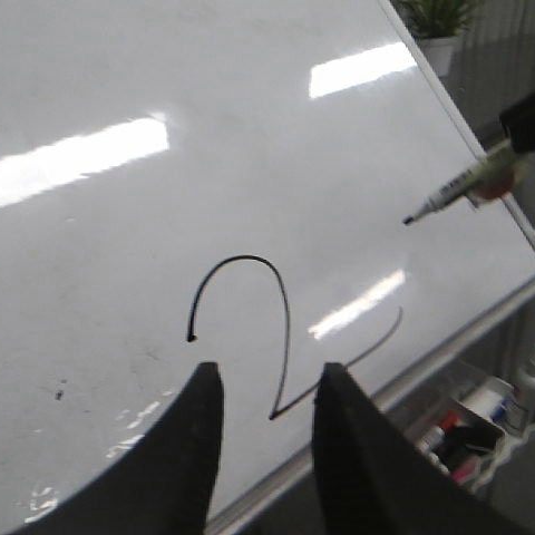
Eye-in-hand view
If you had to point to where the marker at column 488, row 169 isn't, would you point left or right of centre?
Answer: left
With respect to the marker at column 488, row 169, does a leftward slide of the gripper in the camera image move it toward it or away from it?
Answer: away from it
